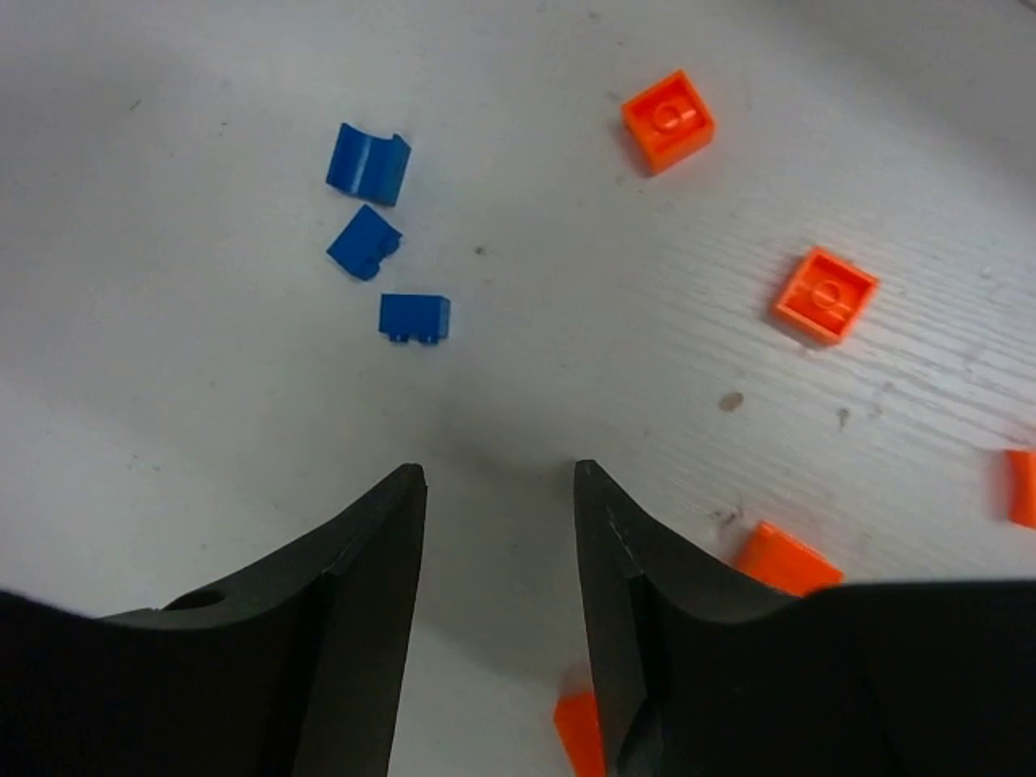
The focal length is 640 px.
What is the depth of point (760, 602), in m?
0.066
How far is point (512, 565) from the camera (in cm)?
15.7
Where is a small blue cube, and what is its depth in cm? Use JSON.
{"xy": [418, 316], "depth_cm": 15.5}
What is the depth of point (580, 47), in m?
0.155
